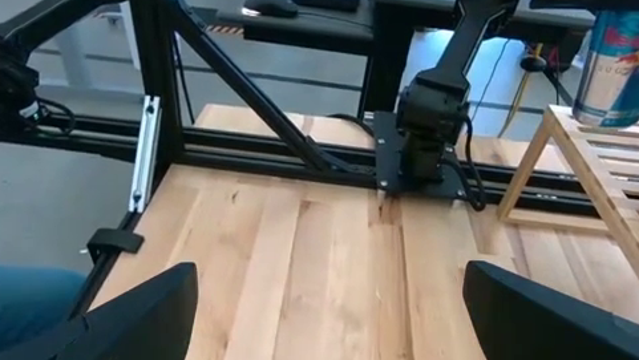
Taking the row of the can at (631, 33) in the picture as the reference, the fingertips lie below it.
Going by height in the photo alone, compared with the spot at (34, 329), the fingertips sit higher.
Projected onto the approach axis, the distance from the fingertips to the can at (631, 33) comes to 0.268m.
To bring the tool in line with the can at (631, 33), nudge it right.
